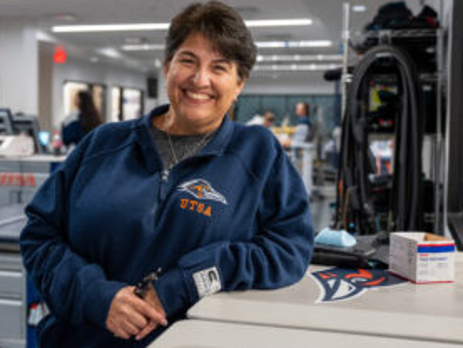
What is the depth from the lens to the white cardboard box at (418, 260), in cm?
127.8
